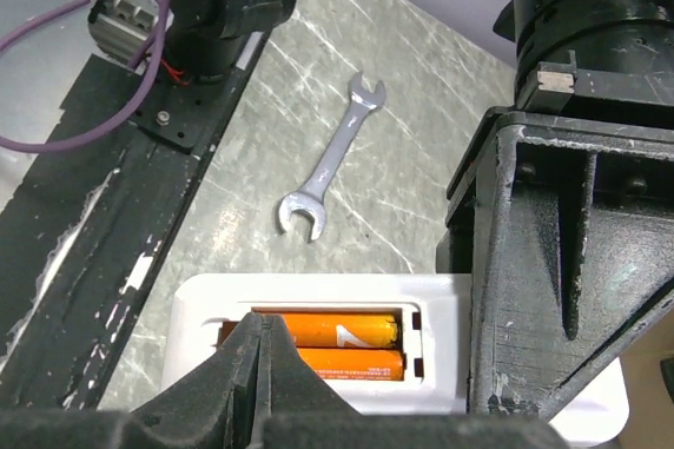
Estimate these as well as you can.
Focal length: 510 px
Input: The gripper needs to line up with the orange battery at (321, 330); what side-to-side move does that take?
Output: 18 millimeters right
